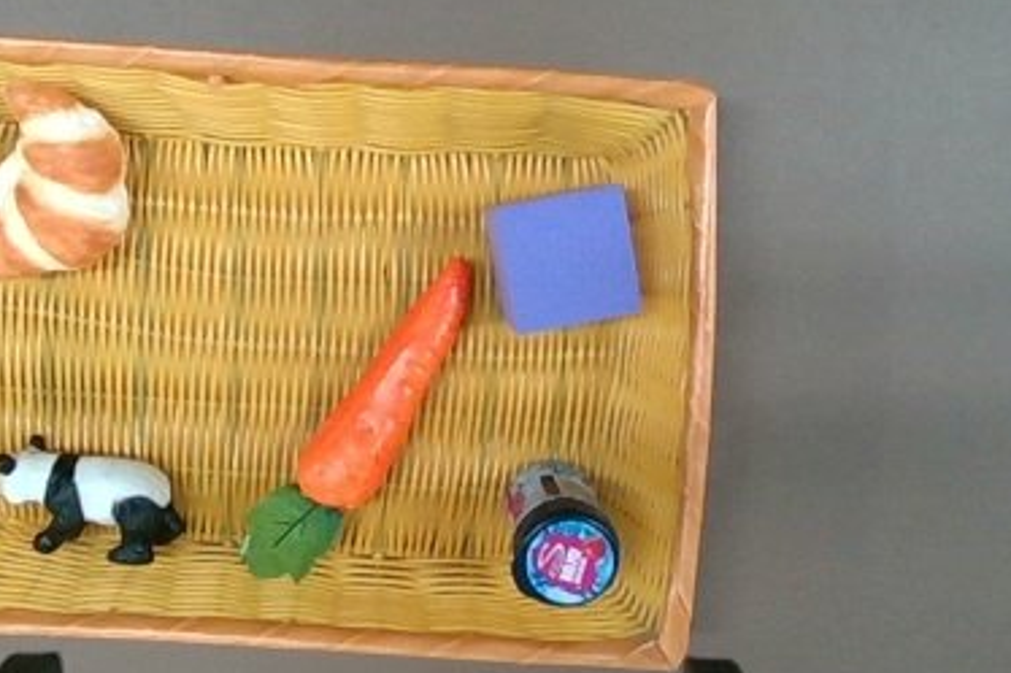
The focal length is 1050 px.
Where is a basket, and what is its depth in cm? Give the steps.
Pixel: (306, 190)
Endpoints: (264, 643), (293, 60)
Apparent size = √((293 - 264)² + (643 - 60)²) = 584 px
Physical size ≈ 27.7 cm
Distance = focal length × physical size / apparent size = 1050 × 27.7 / 584 = 49.8 cm
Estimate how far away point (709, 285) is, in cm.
49.0
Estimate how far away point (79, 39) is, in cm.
53.5
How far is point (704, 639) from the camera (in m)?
0.585
